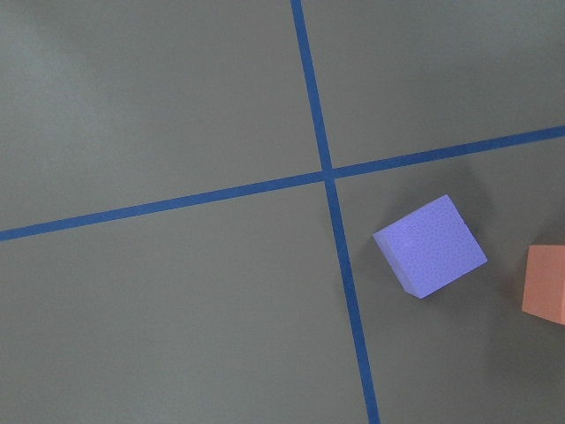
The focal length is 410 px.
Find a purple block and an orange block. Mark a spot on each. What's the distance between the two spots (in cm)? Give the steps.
Purple block: at (430, 247), depth ~ 32.3 cm
Orange block: at (544, 291), depth ~ 34.8 cm
Gap across the image ~ 11.4 cm
Depth gap = 34.8 - 32.3 = 2.5 cm
Distance = sqrt(gap across the image**2 + depth gap**2) = sqrt(11.4**2 + 2.5**2) = 11.7 cm
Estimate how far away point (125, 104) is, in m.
0.414
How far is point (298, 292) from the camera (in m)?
0.390
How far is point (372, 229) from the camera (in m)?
0.388
